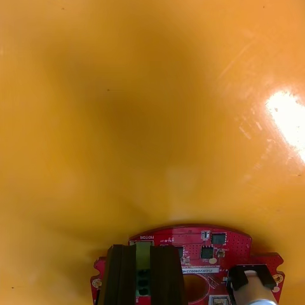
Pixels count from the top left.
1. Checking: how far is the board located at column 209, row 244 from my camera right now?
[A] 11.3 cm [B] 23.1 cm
[A]
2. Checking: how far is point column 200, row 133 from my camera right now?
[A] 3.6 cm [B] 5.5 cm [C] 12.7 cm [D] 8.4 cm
[D]
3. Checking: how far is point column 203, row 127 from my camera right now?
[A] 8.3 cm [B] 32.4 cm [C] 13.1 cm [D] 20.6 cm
[A]
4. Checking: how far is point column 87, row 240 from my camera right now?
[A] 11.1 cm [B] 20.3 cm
[A]
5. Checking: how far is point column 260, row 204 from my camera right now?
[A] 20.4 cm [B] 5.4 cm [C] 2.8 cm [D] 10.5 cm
[D]
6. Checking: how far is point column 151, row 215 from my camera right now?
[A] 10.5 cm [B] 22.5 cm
[A]
